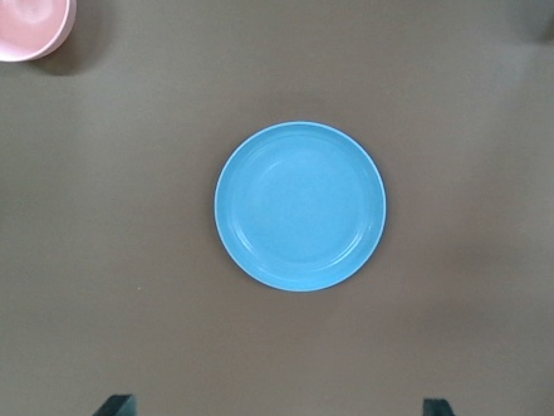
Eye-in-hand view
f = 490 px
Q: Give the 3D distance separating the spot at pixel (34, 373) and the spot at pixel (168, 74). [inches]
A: About 16.6 inches, straight-line.
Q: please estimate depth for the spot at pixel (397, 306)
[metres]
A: Roughly 0.597 metres from the viewpoint.
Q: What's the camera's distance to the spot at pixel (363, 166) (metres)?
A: Depth: 0.568 metres.
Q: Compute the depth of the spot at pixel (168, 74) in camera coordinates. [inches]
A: Maybe 22.8 inches.
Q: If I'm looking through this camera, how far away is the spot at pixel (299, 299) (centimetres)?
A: Depth: 60.5 centimetres.
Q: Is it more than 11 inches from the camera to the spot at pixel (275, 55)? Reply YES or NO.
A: YES
